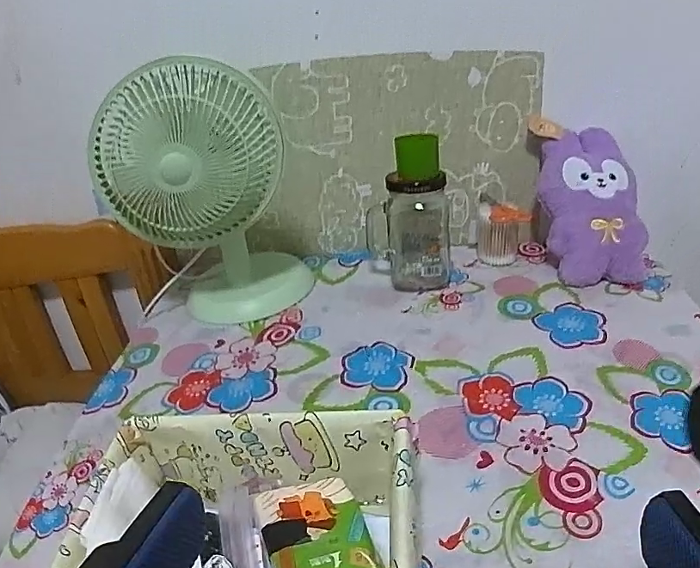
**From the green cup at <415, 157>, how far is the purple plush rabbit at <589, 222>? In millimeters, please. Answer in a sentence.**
The direct distance between the green cup at <415, 157> and the purple plush rabbit at <589, 222> works out to 227 millimetres.

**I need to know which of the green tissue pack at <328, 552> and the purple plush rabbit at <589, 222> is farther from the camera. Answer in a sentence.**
Comparing the purple plush rabbit at <589, 222> and the green tissue pack at <328, 552>, the more distant object is the purple plush rabbit.

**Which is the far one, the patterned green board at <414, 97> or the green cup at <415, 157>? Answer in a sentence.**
From the camera's viewpoint, the farther of the patterned green board at <414, 97> and the green cup at <415, 157> is the patterned green board.

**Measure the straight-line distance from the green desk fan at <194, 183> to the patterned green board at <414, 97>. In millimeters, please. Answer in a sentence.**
The green desk fan at <194, 183> and the patterned green board at <414, 97> sit about 327 millimetres from each other.

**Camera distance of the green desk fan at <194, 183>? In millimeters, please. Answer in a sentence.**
The green desk fan at <194, 183> is at a depth of 515 millimetres.

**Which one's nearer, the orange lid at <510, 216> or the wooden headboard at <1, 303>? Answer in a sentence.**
In this photo, of the orange lid at <510, 216> and the wooden headboard at <1, 303>, the one closer to the camera is the orange lid.

